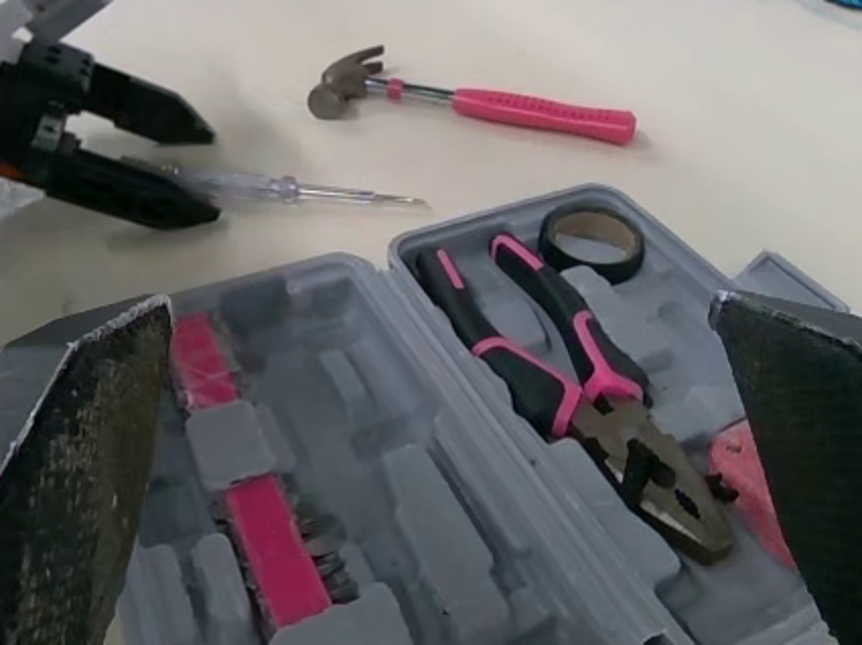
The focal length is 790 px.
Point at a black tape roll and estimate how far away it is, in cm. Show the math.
Pixel: (591, 222)
Edges: (541, 229), (644, 253)
Size in pixels = √((644 − 541)² + (253 − 229)²) = 106 px
True size ≈ 4.4 cm
Depth = focal length × true size / size in pixels = 790 × 4.4 / 106 = 32.8 cm
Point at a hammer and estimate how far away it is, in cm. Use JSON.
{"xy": [351, 78], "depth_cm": 45.8}
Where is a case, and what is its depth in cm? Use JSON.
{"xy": [510, 617], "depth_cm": 21.4}
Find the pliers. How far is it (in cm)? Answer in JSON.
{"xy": [599, 408], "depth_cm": 26.7}
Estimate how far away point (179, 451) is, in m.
0.261
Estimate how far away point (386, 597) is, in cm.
21.3
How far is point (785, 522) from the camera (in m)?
0.087
